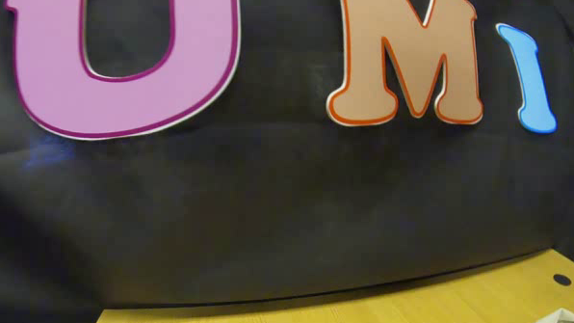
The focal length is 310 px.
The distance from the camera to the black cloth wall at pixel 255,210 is 378 mm.
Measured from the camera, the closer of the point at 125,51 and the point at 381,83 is the point at 125,51.
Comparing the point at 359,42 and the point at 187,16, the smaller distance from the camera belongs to the point at 187,16.
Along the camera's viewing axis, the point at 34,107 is 283 mm out.
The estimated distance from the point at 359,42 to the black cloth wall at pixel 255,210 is 276 mm.
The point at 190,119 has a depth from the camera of 332 mm.
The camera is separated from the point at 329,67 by 355 mm.
